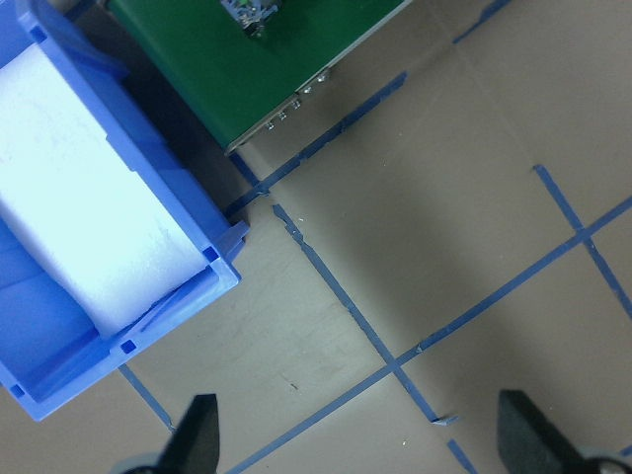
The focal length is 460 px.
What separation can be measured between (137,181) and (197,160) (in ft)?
0.200

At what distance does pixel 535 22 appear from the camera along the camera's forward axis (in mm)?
441

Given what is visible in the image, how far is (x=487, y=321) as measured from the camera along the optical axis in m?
0.491

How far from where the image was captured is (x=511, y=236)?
1.561 ft

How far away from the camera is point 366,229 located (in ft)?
1.553

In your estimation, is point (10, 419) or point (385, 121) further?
point (10, 419)

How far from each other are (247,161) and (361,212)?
0.418 feet

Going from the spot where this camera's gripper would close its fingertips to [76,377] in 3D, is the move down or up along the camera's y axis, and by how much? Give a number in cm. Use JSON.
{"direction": "down", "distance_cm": 5.0}

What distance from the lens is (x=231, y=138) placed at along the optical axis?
1.269 ft

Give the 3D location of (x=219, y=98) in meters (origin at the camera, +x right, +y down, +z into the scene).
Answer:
(-0.082, -0.117, 0.381)

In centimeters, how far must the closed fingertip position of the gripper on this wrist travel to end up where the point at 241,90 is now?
29.5

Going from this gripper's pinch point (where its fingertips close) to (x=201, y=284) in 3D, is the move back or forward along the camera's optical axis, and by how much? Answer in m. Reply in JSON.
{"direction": "forward", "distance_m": 0.216}

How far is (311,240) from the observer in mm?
475

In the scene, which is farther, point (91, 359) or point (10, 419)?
point (10, 419)

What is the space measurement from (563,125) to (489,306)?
0.198 metres

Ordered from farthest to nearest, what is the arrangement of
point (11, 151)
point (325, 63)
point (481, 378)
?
point (481, 378) > point (11, 151) > point (325, 63)

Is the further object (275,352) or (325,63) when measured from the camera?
(275,352)

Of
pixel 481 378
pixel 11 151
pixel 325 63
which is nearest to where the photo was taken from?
pixel 325 63

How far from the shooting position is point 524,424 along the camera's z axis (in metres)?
0.124

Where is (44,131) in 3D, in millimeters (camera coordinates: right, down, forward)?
(-255, -100, 425)

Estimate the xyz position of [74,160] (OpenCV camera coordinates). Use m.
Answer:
(-0.229, -0.074, 0.430)

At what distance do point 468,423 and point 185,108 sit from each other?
45.2cm

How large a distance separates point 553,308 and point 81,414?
52.8 centimetres

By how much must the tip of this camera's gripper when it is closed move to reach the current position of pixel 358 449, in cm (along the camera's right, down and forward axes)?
(3.3, 18.0, 35.5)

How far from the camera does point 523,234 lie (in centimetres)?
47.6

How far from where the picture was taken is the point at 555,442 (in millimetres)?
112

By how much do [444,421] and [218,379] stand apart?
10.01 inches
